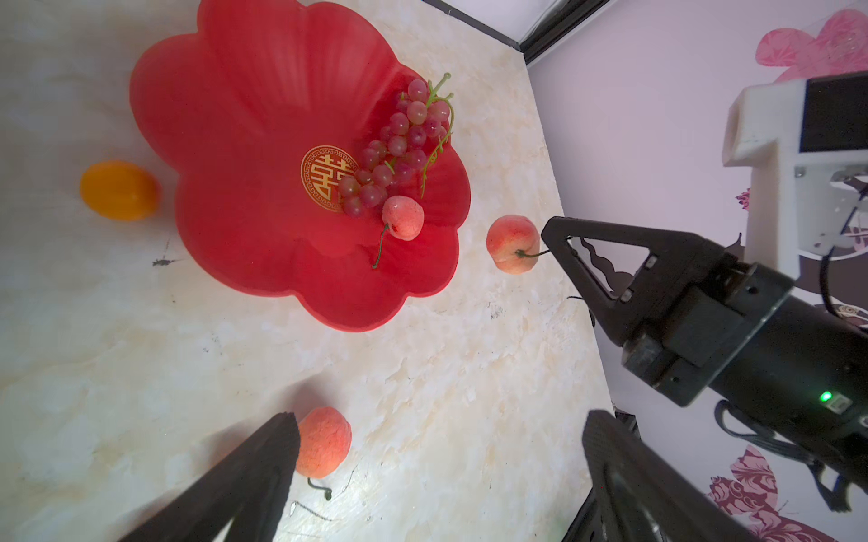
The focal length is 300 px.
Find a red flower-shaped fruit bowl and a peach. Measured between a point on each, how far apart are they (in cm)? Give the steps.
Red flower-shaped fruit bowl: pixel (257, 96), depth ≈ 23.6 cm
Peach: pixel (513, 235), depth ≈ 22.3 cm
Gap across the image ≈ 22.1 cm
Depth gap = 23.6 - 22.3 = 1.3 cm
Straight-line distance = √(gap across the image² + depth gap²) = √(22.1² + 1.3²) = 22.1 cm
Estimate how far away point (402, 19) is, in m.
0.377
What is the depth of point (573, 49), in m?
0.586
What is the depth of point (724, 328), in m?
0.123
